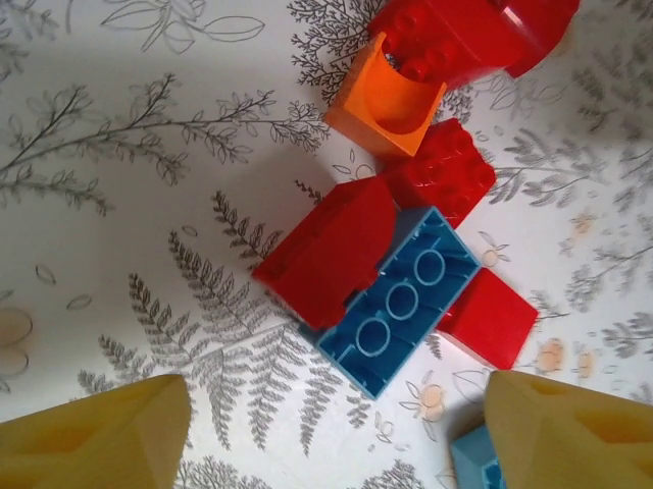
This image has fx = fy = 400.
Drag the blue brick @ [427, 267] horizontally toward the nearest side edge of the frame. Which of its sides is at the front, left or right? Return JSON.
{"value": "right"}

Rejecting the object shown higher in the frame, which of the red lego @ [330, 255] or the orange lego @ [382, 109] would be chosen? Return JSON.
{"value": "the red lego"}

